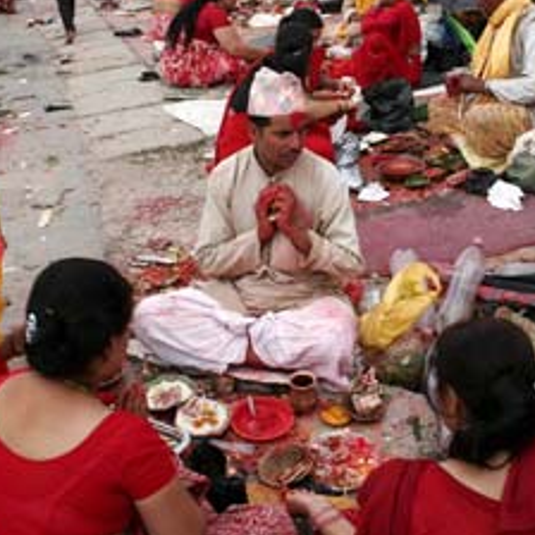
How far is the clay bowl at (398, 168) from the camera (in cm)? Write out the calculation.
Opposite edges: (380, 177), (422, 161)
Physical size ≈ 29.4 cm
Apparent size = √((422 - 380)² + (177 - 161)²) = 45 px
Focal length ≈ 920 px
Depth = focal length · physical size / apparent size = 920 · 29.4 / 45 = 601.1 cm
